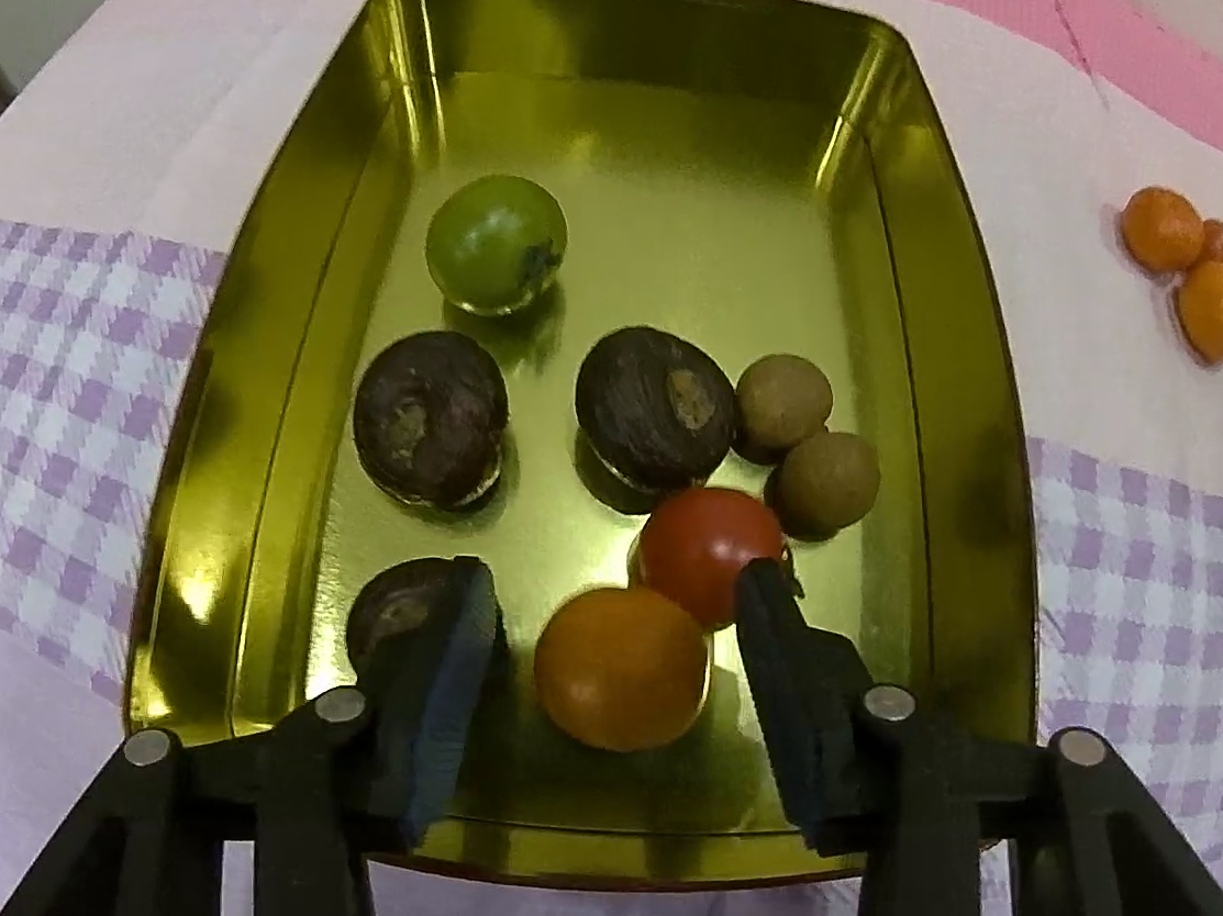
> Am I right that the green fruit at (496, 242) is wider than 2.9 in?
nope
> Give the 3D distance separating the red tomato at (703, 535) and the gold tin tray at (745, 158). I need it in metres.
About 0.135 m, straight-line.
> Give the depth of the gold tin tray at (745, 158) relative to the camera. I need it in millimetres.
I'd say 213 mm.
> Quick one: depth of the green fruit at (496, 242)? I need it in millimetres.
158 mm or so.
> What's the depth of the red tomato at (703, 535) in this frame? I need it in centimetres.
Close to 13.7 cm.
